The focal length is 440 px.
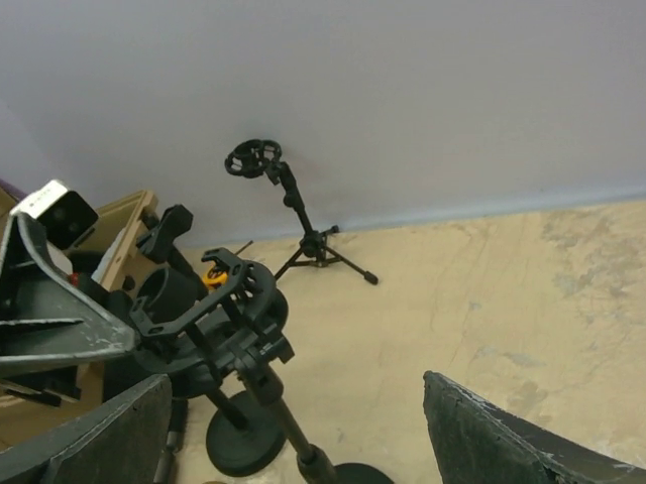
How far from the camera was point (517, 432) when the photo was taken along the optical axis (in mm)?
85

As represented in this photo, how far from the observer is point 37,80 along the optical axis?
2.394ft

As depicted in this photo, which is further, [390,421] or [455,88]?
[455,88]

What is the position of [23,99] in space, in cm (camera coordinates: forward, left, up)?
(76.8, 54.9, 26.2)

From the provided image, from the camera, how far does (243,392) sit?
0.514 m

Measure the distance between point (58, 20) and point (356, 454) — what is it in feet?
2.419

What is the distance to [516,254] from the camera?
524 mm

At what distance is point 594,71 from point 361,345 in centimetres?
42.3

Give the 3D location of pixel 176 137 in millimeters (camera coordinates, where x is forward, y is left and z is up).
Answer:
(744, 254, 180)

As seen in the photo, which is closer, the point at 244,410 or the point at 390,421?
the point at 390,421

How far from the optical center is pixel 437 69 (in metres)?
0.571

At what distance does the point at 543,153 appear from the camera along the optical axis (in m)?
0.608

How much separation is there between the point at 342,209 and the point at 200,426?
0.366 m

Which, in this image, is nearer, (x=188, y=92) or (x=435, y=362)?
(x=435, y=362)

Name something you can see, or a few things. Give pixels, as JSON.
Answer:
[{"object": "cage", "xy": [210, 301]}]

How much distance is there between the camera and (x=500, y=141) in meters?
0.614

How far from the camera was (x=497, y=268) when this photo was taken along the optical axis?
1.709 feet

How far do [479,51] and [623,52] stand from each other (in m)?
0.154
